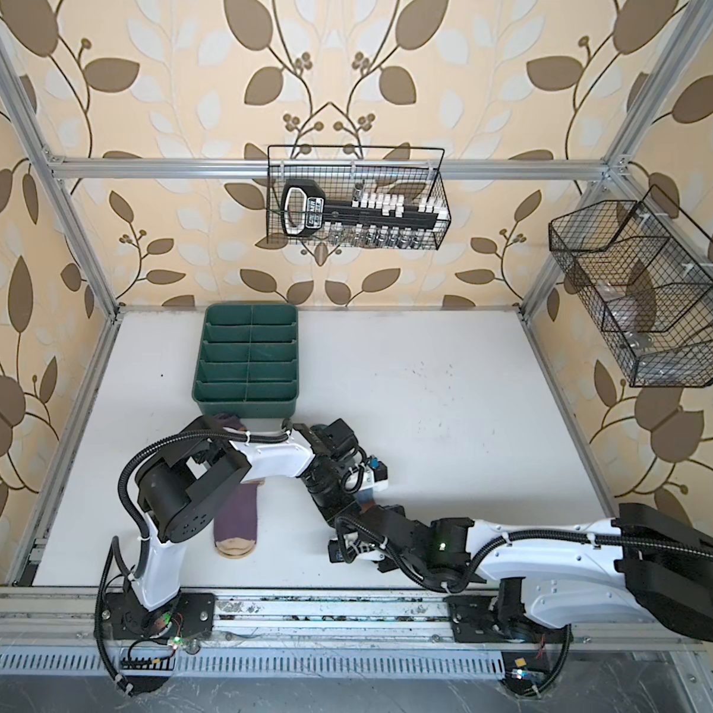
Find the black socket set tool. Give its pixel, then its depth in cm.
(306, 211), 85.2 cm
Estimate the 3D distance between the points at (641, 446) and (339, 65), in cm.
93.7
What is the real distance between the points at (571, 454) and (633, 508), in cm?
54.2
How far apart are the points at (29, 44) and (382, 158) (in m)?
0.69
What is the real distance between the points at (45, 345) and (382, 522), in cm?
80.2
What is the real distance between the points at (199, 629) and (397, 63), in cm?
105.4
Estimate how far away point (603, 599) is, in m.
0.53
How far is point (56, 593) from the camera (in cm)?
78.4
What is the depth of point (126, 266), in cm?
115.7
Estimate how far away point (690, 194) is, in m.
0.76
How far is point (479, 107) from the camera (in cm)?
85.5
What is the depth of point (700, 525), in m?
0.75
